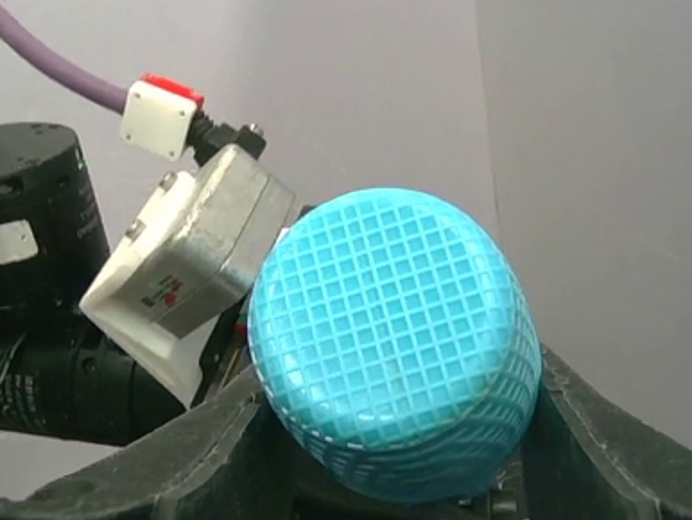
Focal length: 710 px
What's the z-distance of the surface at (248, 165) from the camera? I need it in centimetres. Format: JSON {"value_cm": 19.4}
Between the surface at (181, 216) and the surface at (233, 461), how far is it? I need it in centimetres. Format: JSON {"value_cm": 10.1}
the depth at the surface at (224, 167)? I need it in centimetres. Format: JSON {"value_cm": 18.8}
